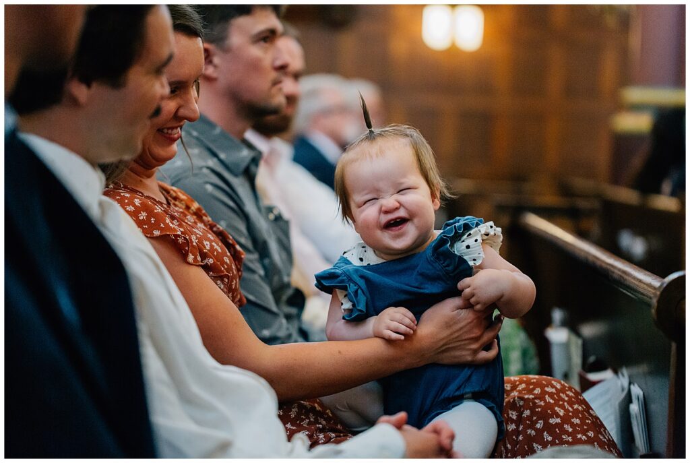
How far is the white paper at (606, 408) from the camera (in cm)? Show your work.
Edge pixels: (587, 389), (630, 455)
Real size ≈ 18.8 cm
Apparent size = √((630 - 587)² + (455 - 389)²) = 79 px
Focal length ≈ 770 px
Distance = focal length · real size / apparent size = 770 · 18.8 / 79 = 183.2 cm
